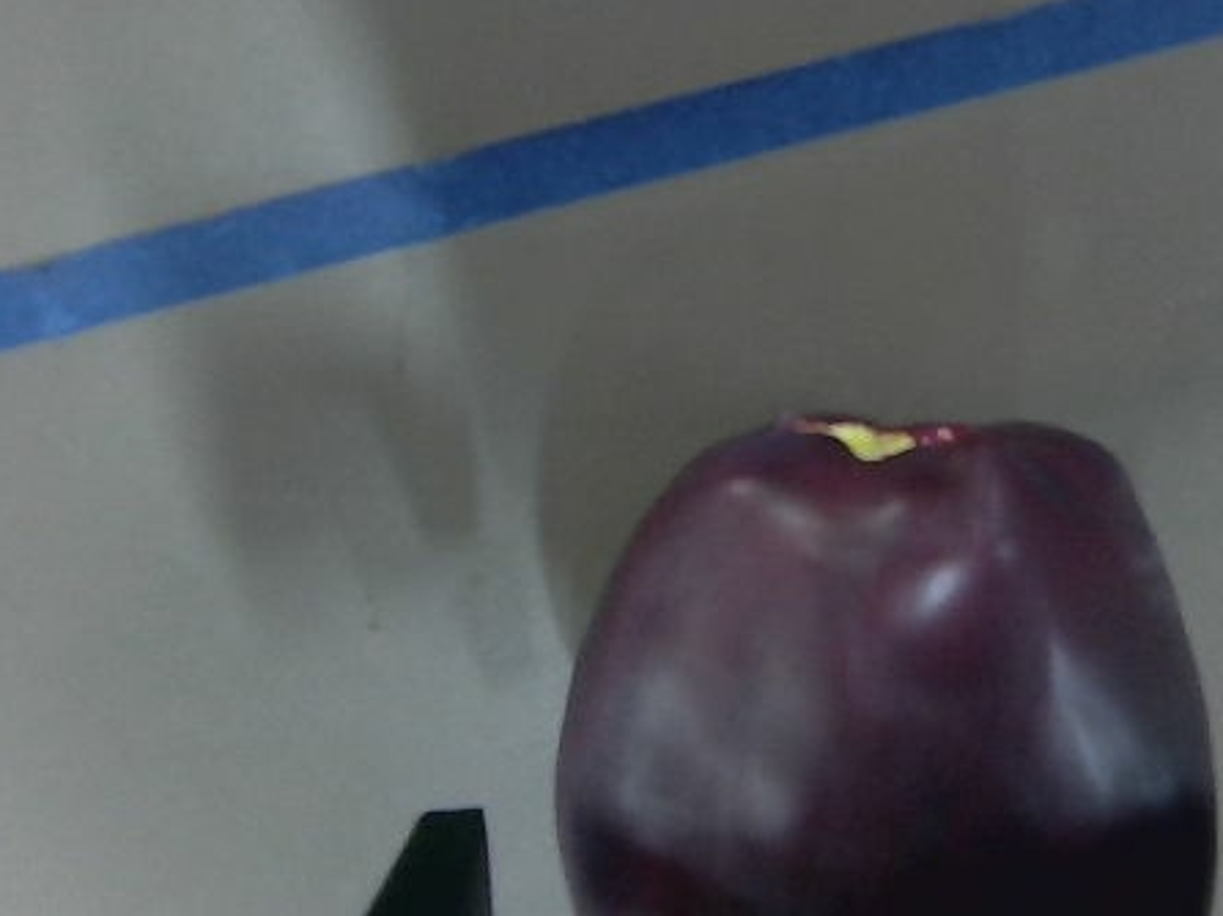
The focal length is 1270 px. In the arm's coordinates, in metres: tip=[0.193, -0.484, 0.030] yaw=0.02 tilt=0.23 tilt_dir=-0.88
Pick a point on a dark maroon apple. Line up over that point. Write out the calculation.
Dark maroon apple: pixel (887, 703)
Where the gripper would land: (868, 831)
Gap right in the picture ≈ 0.000 m
Gap up in the picture ≈ 0.027 m
Picture right, in the arm's axes = (cos(yaw), sin(yaw)) = (cos(0.02), sin(0.02)) = (1.000, 0.020)
Picture up, in the arm's axes = (-sin(yaw), cos(yaw)) = (-0.020, 1.000)
Move = gap right · picture right + gap up · picture up = 0.000 · (1.000, 0.020) + 0.027 · (-0.020, 1.000) = (-0.001, 0.027) m
Target = tip + move = (0.193, -0.484) + (-0.001, 0.027) = (0.192, -0.457) m
Length of the move = √((-0.001)² + 0.027²) = 0.027 m
Lined up before moving (within 0.02 m)? 0.027 ≥ 0.02, so no
